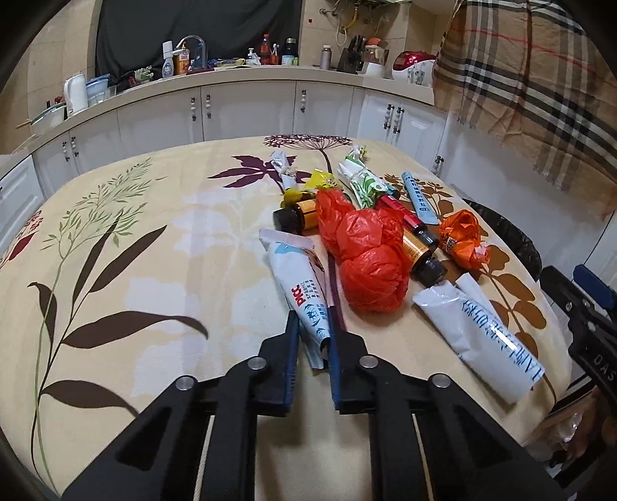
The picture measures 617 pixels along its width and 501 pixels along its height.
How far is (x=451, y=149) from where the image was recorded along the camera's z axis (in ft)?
1.982

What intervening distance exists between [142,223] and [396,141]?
37.88 inches

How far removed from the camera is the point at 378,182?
228mm

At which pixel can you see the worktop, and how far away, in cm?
(135, 270), 14.8 cm

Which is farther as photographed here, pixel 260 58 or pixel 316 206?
pixel 260 58

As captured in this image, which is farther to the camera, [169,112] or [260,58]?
[260,58]

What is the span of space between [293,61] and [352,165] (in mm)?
1550

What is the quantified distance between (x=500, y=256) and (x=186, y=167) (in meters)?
0.427

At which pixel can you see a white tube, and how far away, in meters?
(299, 285), 0.124 meters

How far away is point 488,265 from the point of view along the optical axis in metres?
0.189

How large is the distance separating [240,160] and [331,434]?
0.337 m

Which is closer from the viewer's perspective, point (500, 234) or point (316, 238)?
point (316, 238)

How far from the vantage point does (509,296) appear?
0.161 meters

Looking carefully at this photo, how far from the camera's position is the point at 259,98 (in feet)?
2.888

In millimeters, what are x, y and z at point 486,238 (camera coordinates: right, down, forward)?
(204, -24, 222)

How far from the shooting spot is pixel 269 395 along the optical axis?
0.067 meters

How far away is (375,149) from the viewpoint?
398 mm

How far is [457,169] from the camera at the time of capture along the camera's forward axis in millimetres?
604

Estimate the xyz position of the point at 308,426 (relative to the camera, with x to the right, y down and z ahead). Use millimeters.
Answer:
(-2, 80, 92)
